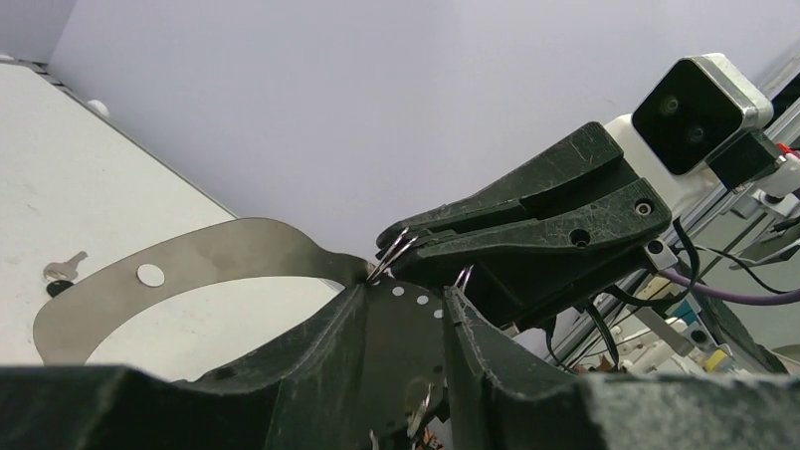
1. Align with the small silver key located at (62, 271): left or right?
Relative to the end effector, the small silver key located at (62, 271) falls on the left.
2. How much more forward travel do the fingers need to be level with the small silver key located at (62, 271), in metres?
The fingertips would come level with the small silver key located at (62, 271) after a forward move of 0.157m.
